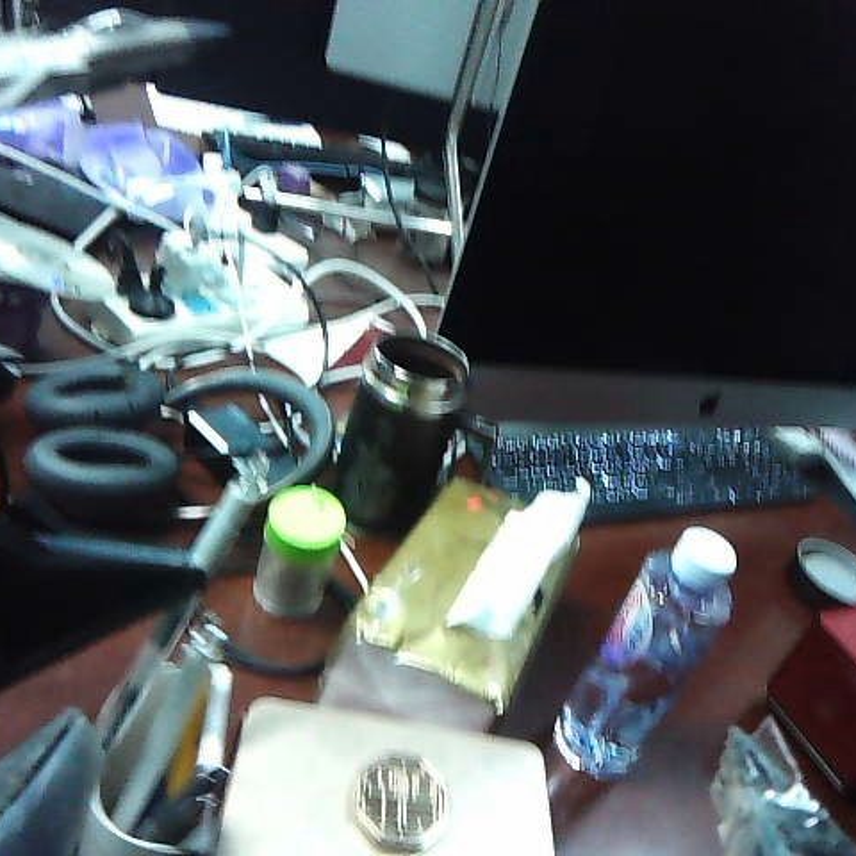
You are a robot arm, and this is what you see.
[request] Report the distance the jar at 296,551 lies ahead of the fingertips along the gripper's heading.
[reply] Approx. 34.0 cm.
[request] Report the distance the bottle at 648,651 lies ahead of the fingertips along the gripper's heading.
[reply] Approx. 27.9 cm.
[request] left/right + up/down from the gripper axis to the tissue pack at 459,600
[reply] Move 0.8 cm left and 26.5 cm down.
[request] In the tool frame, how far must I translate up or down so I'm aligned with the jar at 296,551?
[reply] The up/down offset of the jar at 296,551 from the tool axis, in the gripper's frame, is 26.2 cm down.
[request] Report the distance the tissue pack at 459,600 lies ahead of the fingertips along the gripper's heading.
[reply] Approx. 30.0 cm.
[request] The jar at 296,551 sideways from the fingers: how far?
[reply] Around 11.5 cm left.
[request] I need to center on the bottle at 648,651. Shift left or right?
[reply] Pretty sure it's right.
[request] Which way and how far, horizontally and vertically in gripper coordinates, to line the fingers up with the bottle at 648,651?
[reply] It's 10.4 cm right and 28.3 cm down in the gripper's frame.
